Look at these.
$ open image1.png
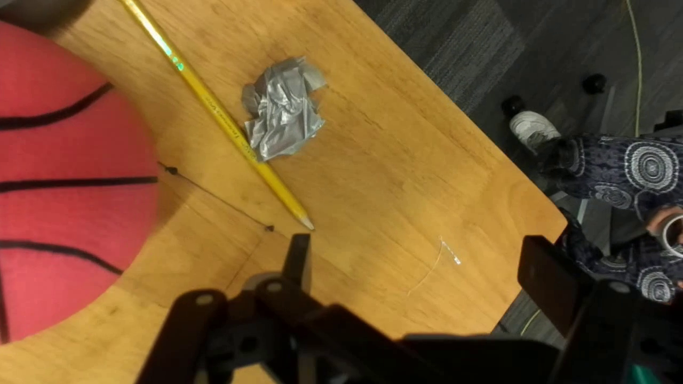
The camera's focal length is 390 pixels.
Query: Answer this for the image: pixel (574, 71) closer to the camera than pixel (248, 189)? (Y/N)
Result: N
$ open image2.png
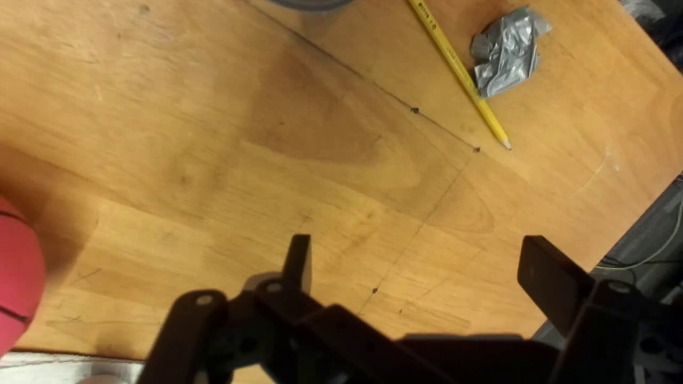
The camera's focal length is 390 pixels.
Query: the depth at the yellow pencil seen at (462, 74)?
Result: The distance between the lens and the yellow pencil seen at (462, 74) is 27.3 cm.
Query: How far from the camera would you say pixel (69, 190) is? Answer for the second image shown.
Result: The z-distance from the camera to pixel (69, 190) is 24.3 cm.
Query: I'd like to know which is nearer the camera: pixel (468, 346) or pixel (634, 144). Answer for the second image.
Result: Of pixel (634, 144) and pixel (468, 346), the one nearer the lens is pixel (468, 346).
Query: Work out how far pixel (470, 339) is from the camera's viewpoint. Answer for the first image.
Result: Seen from the camera, pixel (470, 339) lies at a depth of 9.7 cm.
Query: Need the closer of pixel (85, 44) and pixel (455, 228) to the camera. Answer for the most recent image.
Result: Of pixel (85, 44) and pixel (455, 228), the lower depth value goes to pixel (85, 44).
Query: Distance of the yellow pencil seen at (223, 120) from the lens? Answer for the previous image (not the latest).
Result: The distance from the camera to the yellow pencil seen at (223, 120) is 21.8 cm.
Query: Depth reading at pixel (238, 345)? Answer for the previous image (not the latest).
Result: The camera is separated from pixel (238, 345) by 11.3 cm.
